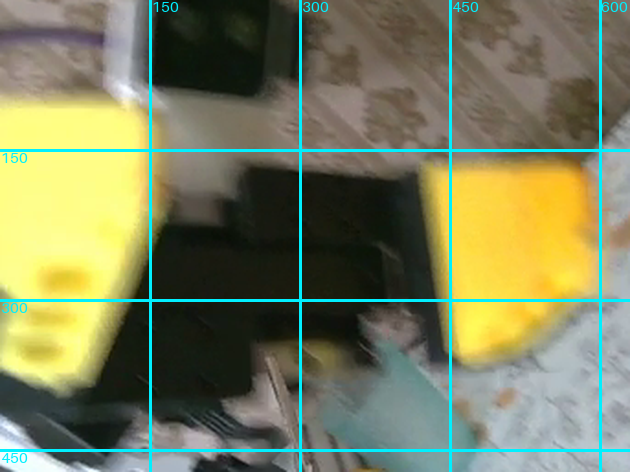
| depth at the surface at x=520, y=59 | 75 centimeters |
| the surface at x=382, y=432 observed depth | 50 centimeters |
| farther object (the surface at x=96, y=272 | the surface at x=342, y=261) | the surface at x=342, y=261 |
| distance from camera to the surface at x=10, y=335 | 13 centimeters |
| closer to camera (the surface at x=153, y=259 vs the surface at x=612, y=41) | the surface at x=153, y=259 |
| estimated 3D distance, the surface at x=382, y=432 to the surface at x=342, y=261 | 31 centimeters |
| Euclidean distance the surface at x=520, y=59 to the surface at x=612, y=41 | 10 centimeters |
